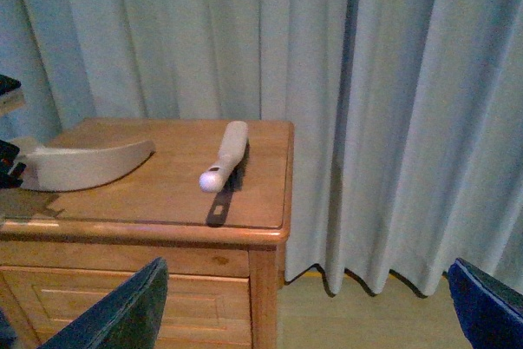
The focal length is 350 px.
Q1. Is the brush handle right of the gripper or left of it?
A1. left

Q2. Determine the axial distance between the fingertips and the brush handle.
A2. 41.6 cm

